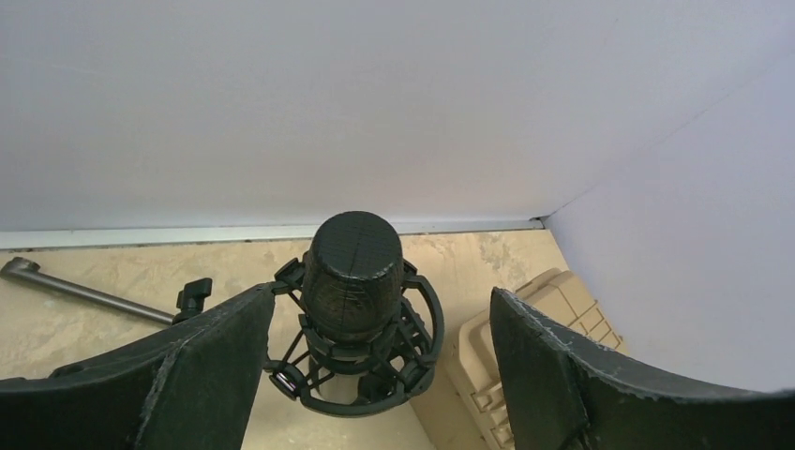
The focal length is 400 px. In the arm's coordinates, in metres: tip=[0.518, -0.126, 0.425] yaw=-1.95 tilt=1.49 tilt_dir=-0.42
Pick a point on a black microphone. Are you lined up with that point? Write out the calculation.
Black microphone: pixel (373, 349)
Spot straight below the gripper: (350, 325)
Error right in the picture ≈ 0.021 m
Error up in the picture ≈ 0.001 m
Picture right, in the arm's axes = (cos(yaw), sin(yaw)) = (cos(-1.95), sin(-1.95)) = (-0.370, -0.929)
Picture up, in the arm's axes = (-sin(yaw), cos(yaw)) = (0.929, -0.370)
Move = error right × picture right + error up × picture up = 0.021 × (-0.370, -0.929) + 0.001 × (0.929, -0.370) = (-0.007, -0.020) m
New position = tip + move = (0.518, -0.126) + (-0.007, -0.020) = (0.511, -0.146) m
Distance to move = √((-0.007)² + (-0.020)²) = 0.021 m
Lined up (within 0.02 m)? 0.021 ≥ 0.02, so no
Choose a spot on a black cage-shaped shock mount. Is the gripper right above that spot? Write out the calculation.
Black cage-shaped shock mount: pixel (390, 384)
Spot straight below the gripper: (350, 325)
Error right in the picture ≈ 0.039 m
Error up in the picture ≈ -0.010 m
Picture right, in the arm's axes = (cos(yaw), sin(yaw)) = (cos(-1.95), sin(-1.95)) = (-0.370, -0.929)
Picture up, in the arm's axes = (-sin(yaw), cos(yaw)) = (0.929, -0.370)
Move = error right × picture right + error up × picture up = 0.039 × (-0.370, -0.929) + (-0.010) × (0.929, -0.370) = (-0.024, -0.033) m
New position = tip + move = (0.518, -0.126) + (-0.024, -0.033) = (0.494, -0.159) m
Distance to move = √((-0.024)² + (-0.033)²) = 0.041 m
Lined up (within 0.02 m)? 0.041 ≥ 0.02, so no
